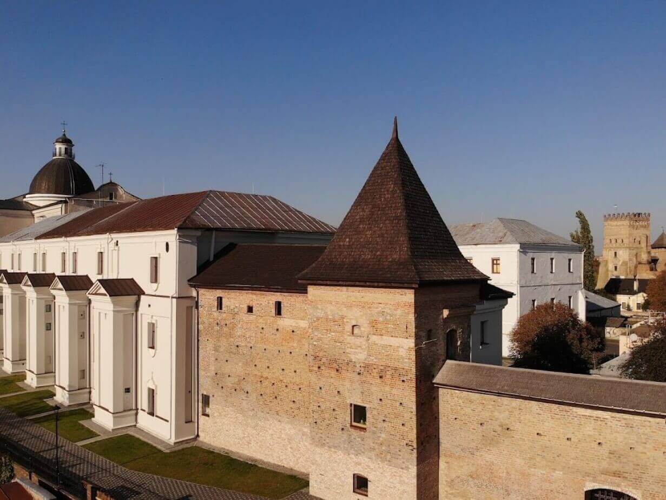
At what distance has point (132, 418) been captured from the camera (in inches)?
988

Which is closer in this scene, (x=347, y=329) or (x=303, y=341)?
(x=347, y=329)

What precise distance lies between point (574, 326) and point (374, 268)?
70.6 ft

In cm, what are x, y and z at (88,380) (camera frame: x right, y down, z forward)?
(-1318, 702, 2955)

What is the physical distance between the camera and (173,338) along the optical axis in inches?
901

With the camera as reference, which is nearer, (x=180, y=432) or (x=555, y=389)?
(x=555, y=389)

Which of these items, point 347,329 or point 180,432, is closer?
point 347,329

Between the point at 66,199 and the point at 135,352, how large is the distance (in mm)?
28805

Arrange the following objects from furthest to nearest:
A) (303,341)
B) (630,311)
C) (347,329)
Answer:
1. (630,311)
2. (303,341)
3. (347,329)

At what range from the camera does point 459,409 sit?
1549 cm

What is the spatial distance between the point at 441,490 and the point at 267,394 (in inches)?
300

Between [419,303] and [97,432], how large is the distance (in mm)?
17234

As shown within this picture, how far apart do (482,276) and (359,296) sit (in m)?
4.28

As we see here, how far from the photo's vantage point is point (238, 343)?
21719 millimetres

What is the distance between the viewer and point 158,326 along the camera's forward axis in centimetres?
2397

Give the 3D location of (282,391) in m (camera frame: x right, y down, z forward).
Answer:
(-1.86, 5.23, 20.17)

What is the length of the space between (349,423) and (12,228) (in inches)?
1882

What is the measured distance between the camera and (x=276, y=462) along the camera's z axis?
20.3 meters

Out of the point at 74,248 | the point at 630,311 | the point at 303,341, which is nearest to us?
the point at 303,341

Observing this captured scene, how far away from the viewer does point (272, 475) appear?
19.4 meters

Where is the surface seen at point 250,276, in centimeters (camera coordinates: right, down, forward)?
(-326, 102, 2156)

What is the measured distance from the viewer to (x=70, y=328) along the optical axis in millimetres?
28922

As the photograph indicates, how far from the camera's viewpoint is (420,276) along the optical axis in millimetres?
14977
